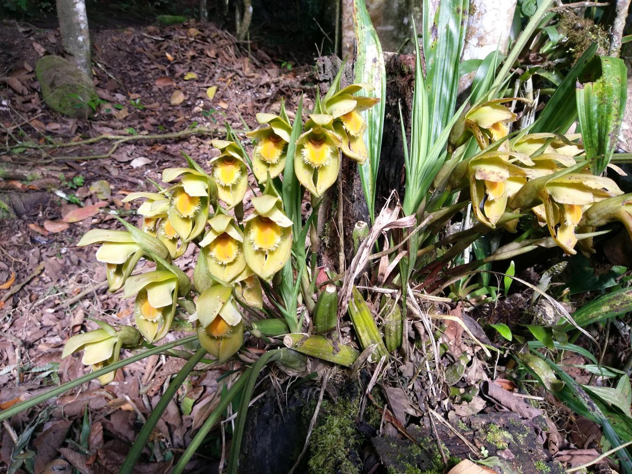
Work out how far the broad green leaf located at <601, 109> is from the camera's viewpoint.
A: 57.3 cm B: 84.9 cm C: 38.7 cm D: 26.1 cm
A
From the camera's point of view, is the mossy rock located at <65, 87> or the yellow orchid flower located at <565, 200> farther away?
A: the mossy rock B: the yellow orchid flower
A
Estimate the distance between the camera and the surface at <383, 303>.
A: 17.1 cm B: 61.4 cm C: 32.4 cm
B
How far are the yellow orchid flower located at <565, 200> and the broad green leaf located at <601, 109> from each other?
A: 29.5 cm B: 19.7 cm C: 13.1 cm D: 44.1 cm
B
